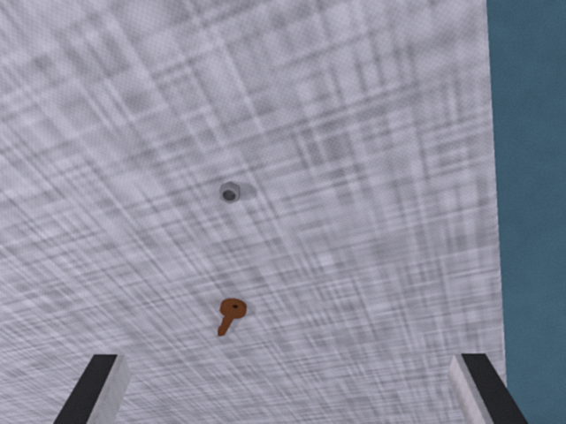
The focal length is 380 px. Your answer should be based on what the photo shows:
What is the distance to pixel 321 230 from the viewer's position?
209 mm

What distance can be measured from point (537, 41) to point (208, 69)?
79.1cm

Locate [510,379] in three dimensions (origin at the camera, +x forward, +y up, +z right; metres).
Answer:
(1.476, -0.653, 0.887)

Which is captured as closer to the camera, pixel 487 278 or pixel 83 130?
pixel 83 130

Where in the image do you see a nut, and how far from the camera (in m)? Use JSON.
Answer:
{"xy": [227, 196], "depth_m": 0.195}

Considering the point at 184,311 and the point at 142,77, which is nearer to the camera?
the point at 142,77

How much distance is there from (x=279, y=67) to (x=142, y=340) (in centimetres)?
23.5

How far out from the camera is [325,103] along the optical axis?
0.163 metres

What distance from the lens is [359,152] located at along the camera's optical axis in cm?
17.7

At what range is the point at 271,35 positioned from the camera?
0.480 ft

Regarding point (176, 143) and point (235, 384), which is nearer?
point (176, 143)

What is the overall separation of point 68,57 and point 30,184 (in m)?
0.079

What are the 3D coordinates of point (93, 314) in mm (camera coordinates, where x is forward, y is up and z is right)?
(273, -74, -137)

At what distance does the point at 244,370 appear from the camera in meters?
0.312

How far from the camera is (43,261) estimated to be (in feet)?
0.782

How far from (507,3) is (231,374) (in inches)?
29.82

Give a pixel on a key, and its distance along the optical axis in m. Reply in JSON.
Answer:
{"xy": [231, 313], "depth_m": 0.256}

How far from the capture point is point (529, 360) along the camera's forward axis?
1387 mm

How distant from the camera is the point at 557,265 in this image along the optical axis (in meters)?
1.071
